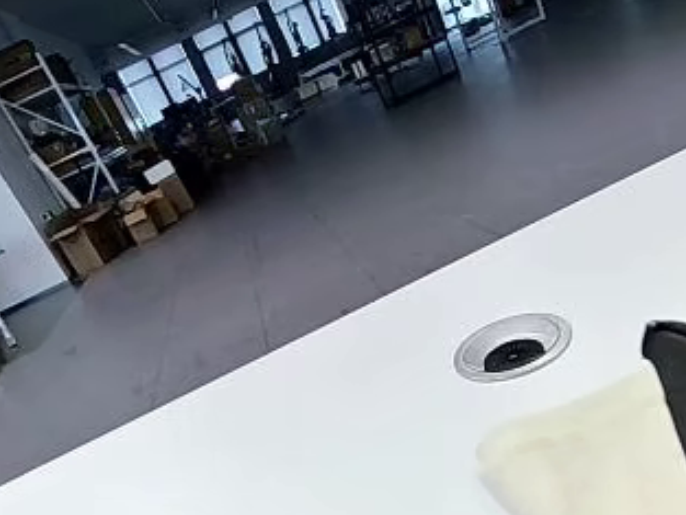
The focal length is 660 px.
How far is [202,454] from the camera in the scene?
0.422 m

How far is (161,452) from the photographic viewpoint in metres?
0.450

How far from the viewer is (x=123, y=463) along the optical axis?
459 mm

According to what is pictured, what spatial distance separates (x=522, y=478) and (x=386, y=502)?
0.215ft

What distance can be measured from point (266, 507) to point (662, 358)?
0.291m

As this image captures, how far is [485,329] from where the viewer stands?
0.408 meters

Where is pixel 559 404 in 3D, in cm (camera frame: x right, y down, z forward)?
(10.4, 7.0, 30.9)

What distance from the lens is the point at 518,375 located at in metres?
0.347

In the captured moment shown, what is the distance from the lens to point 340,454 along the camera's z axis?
354mm

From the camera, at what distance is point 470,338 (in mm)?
405

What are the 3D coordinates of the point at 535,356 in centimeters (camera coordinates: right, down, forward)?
(10.6, 5.4, 35.5)

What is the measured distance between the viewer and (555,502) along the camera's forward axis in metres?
0.252

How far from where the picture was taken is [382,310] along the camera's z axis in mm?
498

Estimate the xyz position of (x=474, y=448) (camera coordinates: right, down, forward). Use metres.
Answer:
(0.063, 0.091, 0.307)
